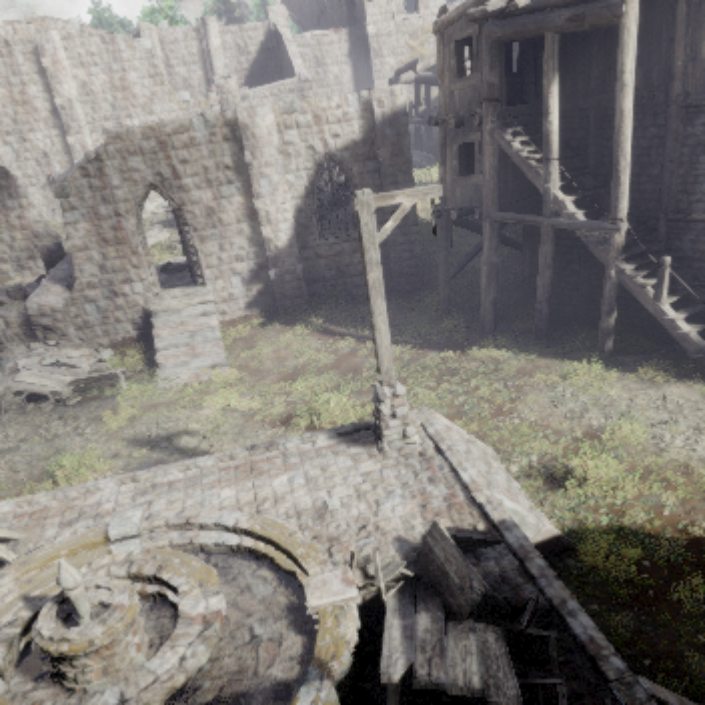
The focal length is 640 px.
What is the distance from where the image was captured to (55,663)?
708 cm

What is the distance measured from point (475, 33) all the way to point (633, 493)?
14717 mm

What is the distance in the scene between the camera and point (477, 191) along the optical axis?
22228 millimetres

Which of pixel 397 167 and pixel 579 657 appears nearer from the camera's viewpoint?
pixel 579 657

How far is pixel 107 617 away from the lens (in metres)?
7.00

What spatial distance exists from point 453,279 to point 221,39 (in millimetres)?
33703

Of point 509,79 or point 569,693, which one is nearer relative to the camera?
point 569,693

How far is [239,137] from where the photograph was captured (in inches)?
1004

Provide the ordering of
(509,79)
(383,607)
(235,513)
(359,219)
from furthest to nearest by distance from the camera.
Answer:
(509,79) → (359,219) → (235,513) → (383,607)

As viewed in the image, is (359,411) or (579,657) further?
(359,411)

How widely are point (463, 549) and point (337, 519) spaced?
2344mm

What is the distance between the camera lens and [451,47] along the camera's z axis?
21.6 m

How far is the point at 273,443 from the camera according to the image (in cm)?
1353

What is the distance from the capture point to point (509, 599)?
828 cm

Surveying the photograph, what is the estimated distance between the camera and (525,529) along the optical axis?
10.8 meters

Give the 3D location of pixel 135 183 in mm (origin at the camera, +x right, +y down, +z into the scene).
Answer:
(-7877, -5913, 25236)

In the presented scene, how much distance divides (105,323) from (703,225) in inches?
840

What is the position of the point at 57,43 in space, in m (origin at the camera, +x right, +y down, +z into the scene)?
(-16.65, -17.02, 40.79)

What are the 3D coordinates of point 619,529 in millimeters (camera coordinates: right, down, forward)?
(5091, 3379, 11571)

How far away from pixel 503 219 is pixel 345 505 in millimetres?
13226

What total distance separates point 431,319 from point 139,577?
59.9 ft

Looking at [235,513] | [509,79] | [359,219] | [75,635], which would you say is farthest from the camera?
[509,79]

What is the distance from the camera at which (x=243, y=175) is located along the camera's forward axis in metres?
25.9
